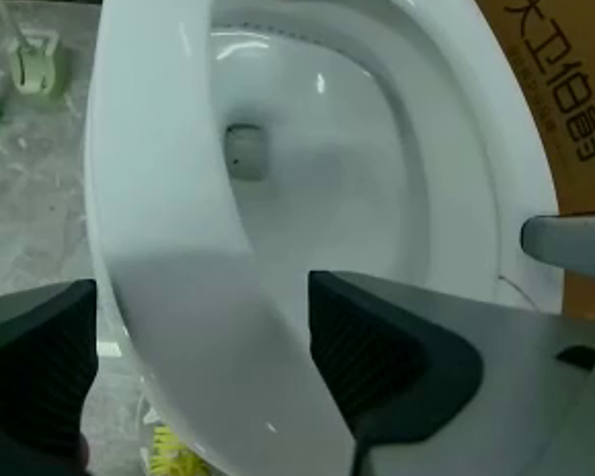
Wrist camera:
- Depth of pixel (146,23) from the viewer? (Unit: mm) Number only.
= 114
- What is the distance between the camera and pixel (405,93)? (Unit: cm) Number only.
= 32.9
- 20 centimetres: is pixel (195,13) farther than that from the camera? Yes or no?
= no
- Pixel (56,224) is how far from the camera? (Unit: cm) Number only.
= 43.8
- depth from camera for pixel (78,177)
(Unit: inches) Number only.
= 18.2
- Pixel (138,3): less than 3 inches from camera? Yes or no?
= no
